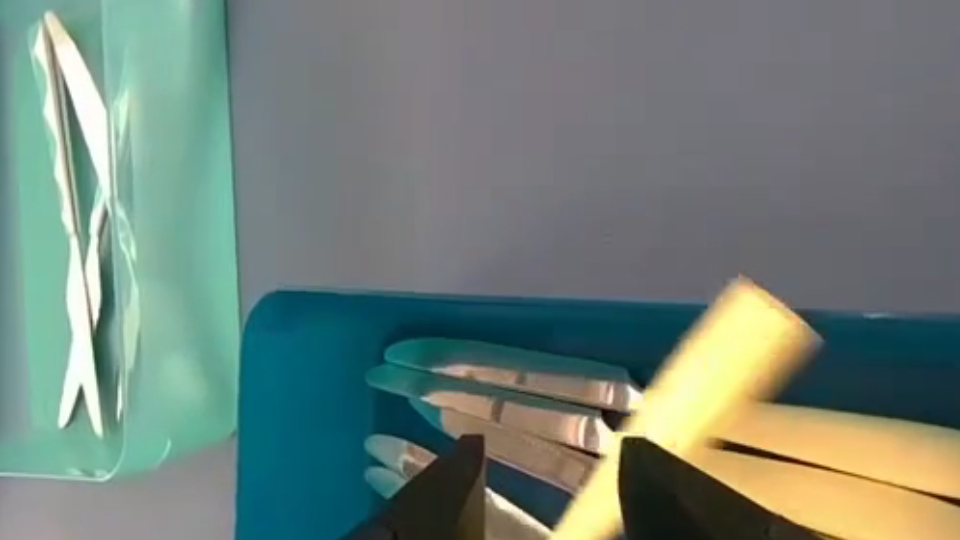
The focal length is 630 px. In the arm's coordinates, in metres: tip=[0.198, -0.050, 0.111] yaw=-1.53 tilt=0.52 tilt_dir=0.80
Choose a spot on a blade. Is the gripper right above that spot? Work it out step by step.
Blade: at (571, 378)
Going straight down, the gripper lands at: (651, 413)
Error right in the picture ≈ -0.026 m
Error up in the picture ≈ 0.012 m
Picture right, in the arm's axes = (cos(yaw), sin(yaw)) = (cos(-1.53), sin(-1.53)) = (0.041, -0.999)
Picture up, in the arm's axes = (-sin(yaw), cos(yaw)) = (0.999, 0.041)
Move = error right × picture right + error up × picture up = -0.026 × (0.041, -0.999) + 0.012 × (0.999, 0.041) = (0.011, 0.026) m
Goal = tip + move = (0.198, -0.050) + (0.011, 0.026) = (0.209, -0.024) m
Length of the move = √(0.011² + 0.026²) = 0.028 m
Lined up (within 0.02 m)? 0.028 ≥ 0.02, so no
